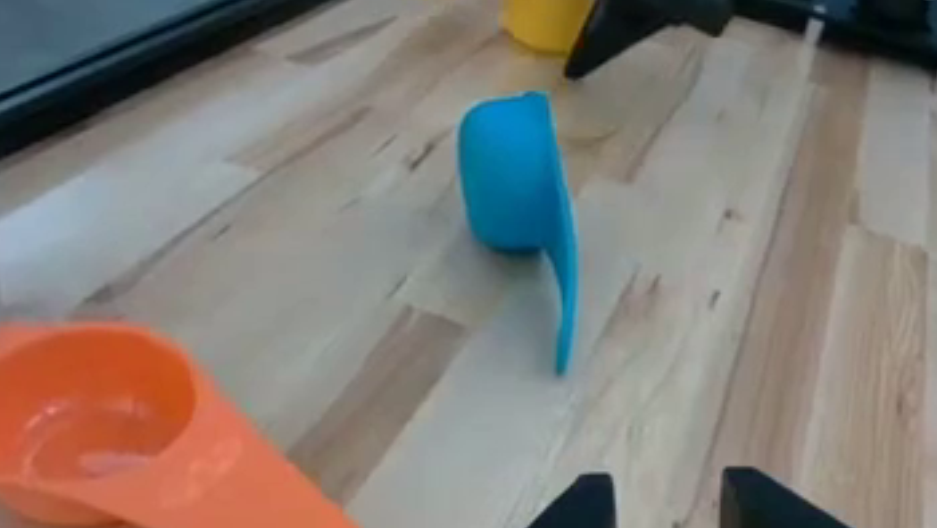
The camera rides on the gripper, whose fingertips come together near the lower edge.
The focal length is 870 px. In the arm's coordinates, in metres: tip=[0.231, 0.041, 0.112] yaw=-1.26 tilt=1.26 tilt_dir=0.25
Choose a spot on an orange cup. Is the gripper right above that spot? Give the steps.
Orange cup: pixel (105, 440)
Going straight down, the gripper lands: below the picture
Gap right in the picture ≈ -0.136 m
Gap up in the picture ≈ 0.111 m
Picture right, in the arm's axes = (cos(yaw), sin(yaw)) = (cos(-1.26), sin(-1.26)) = (0.306, -0.952)
Picture up, in the arm's axes = (-sin(yaw), cos(yaw)) = (0.952, 0.306)
Move = gap right × picture right + gap up × picture up = -0.136 × (0.306, -0.952) + 0.111 × (0.952, 0.306) = (0.064, 0.163) m
New position = tip + move = (0.231, 0.041) + (0.064, 0.163) = (0.295, 0.204) m
Distance to move = √(0.064² + 0.163²) = 0.175 m
Lined up (within 0.02 m)? 0.175 ≥ 0.02, so no
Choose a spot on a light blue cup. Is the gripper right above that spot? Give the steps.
Light blue cup: pixel (509, 148)
Going straight down, the gripper lands: below the picture
Gap right in the picture ≈ -0.031 m
Gap up in the picture ≈ 0.247 m
Picture right, in the arm's axes = (cos(yaw), sin(yaw)) = (cos(-1.26), sin(-1.26)) = (0.306, -0.952)
Picture up, in the arm's axes = (-sin(yaw), cos(yaw)) = (0.952, 0.306)
Move = gap right × picture right + gap up × picture up = -0.031 × (0.306, -0.952) + 0.247 × (0.952, 0.306) = (0.226, 0.105) m
New position = tip + move = (0.231, 0.041) + (0.226, 0.105) = (0.457, 0.146) m
Distance to move = √(0.226² + 0.105²) = 0.249 m
Lined up (within 0.02 m)? 0.249 ≥ 0.02, so no
